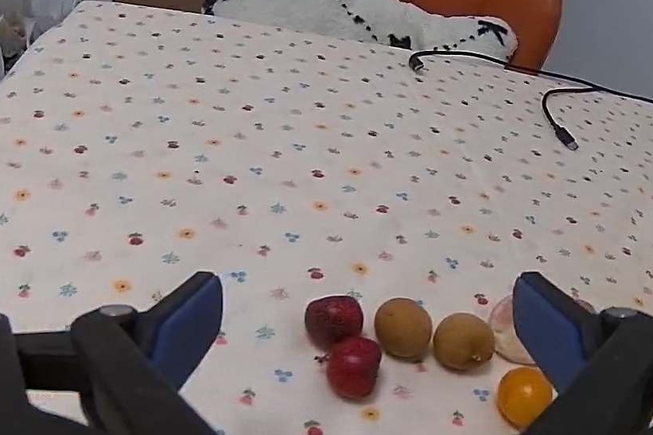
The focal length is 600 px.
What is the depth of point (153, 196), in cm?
29.0
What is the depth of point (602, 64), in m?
1.570
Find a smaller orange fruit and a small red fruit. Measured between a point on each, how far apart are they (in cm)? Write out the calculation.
Smaller orange fruit: at (524, 390), depth ≈ 22.7 cm
Small red fruit: at (334, 319), depth ≈ 23.2 cm
Difference in the image plane ≈ 8.5 cm
Depth difference = 23.2 - 22.7 = 0.5 cm
Distance = √(difference in the image plane² + depth difference²) = √(8.5² + 0.5²) = 8.5 cm
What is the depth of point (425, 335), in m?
0.246
